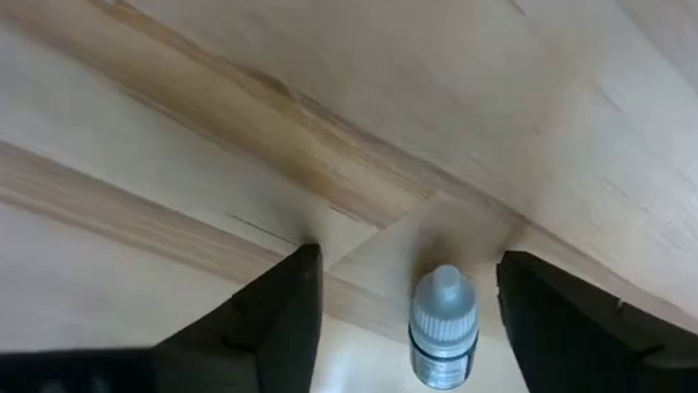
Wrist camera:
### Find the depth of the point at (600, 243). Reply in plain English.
It's 92 mm away.

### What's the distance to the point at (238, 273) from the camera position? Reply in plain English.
Its depth is about 114 mm.

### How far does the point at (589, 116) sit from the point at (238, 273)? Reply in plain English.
About 88 mm apart.

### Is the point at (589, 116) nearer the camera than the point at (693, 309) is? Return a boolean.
true

